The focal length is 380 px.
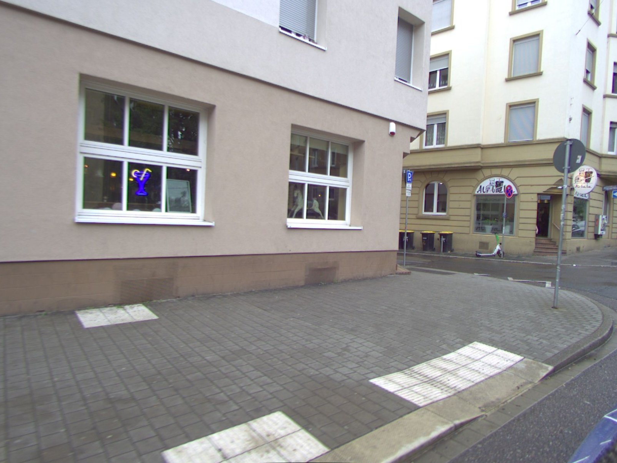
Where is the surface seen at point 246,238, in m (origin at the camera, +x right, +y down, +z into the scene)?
(-1.17, 0.12, 7.22)

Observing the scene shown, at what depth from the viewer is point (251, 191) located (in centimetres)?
721

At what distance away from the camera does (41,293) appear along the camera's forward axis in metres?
5.26

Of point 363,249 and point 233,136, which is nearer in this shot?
point 233,136

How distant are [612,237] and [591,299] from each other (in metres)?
20.0

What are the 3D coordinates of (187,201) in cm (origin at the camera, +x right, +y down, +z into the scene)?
(-216, -51, 683)

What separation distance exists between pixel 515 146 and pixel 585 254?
233 inches

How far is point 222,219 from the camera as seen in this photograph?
687 centimetres

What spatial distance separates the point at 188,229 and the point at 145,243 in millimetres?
715

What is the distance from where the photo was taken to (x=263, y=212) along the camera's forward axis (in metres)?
7.40

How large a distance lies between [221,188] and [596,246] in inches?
864

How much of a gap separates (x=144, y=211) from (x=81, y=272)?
133cm

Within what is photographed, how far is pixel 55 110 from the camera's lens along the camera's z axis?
17.1 feet

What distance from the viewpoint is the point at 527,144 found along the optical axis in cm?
1851

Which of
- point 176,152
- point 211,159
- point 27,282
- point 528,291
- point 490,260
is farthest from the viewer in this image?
point 490,260

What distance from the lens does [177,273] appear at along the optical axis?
253 inches

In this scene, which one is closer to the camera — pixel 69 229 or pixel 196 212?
pixel 69 229

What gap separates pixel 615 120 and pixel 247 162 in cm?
2322

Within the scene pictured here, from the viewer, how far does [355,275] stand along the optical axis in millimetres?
9055

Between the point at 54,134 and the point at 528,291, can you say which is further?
the point at 528,291

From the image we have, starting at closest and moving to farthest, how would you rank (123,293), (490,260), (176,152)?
(123,293), (176,152), (490,260)

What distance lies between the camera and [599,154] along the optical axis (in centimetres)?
2037

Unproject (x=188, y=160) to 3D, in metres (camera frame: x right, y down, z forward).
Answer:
(-2.12, -1.21, 6.78)
